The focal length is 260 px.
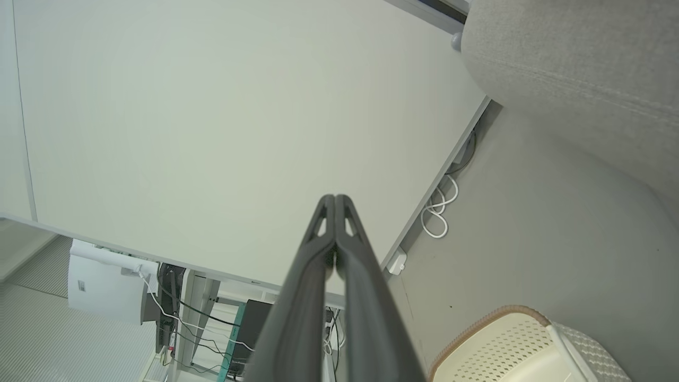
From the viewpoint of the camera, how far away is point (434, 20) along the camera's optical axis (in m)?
0.603

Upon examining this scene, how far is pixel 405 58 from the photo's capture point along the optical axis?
2.095 ft

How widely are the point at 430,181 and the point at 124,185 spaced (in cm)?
93.1

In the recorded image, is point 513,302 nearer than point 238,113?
Yes

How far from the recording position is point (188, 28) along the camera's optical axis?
0.578 meters

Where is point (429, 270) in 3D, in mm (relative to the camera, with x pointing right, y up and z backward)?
(291, -256, -822)

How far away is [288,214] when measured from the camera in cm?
84.3

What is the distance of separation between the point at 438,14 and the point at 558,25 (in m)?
0.479

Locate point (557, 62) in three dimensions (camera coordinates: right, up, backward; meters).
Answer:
(0.191, 0.111, -0.216)

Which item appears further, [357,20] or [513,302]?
[357,20]

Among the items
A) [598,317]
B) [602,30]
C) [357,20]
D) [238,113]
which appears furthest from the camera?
[238,113]

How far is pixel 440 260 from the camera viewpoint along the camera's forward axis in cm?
79.2

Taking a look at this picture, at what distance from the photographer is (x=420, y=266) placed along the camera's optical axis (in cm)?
87.2

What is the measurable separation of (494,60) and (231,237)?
0.855 metres

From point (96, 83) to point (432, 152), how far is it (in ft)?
2.954

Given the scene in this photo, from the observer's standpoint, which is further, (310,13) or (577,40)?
(310,13)

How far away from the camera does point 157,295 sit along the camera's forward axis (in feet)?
3.356

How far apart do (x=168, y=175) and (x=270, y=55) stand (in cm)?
45.7

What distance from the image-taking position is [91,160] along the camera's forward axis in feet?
2.334

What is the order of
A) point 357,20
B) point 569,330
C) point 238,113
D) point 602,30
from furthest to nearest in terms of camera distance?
1. point 238,113
2. point 357,20
3. point 569,330
4. point 602,30

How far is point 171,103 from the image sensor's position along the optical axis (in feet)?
2.146

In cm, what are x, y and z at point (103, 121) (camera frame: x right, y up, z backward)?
(-61.8, 18.2, -66.0)

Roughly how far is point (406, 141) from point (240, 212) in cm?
55.8
